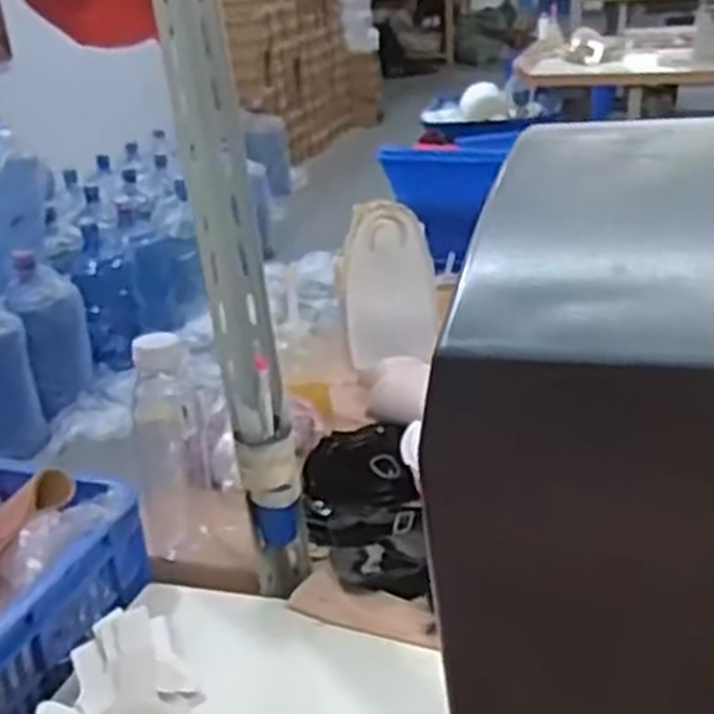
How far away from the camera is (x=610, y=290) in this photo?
0.148 m

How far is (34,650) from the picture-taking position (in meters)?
0.693

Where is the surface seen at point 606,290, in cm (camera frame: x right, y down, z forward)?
(4.0, -1.1, 14.8)

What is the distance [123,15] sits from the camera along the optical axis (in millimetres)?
596

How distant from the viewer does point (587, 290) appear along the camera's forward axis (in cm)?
14.9

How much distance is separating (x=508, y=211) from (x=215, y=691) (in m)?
0.569

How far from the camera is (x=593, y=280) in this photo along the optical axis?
150 mm

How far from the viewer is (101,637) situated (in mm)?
641

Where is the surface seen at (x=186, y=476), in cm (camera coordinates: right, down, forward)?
(-14.8, 10.6, 82.5)

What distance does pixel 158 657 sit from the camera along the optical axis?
2.076ft

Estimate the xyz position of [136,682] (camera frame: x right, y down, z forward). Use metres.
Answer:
(-0.145, 0.217, 0.624)

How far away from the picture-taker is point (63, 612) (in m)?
0.715

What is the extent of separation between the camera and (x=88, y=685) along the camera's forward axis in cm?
62.3
